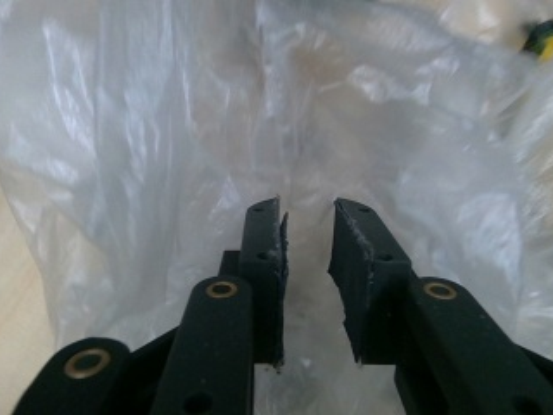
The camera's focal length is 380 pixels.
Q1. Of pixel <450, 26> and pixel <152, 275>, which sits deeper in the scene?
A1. Pixel <450, 26>

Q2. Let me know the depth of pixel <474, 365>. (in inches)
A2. 2.1 inches

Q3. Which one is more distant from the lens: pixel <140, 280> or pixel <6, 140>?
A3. Pixel <6, 140>

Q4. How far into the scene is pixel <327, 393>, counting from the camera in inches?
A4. 4.7 inches

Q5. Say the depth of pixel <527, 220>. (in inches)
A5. 4.1 inches

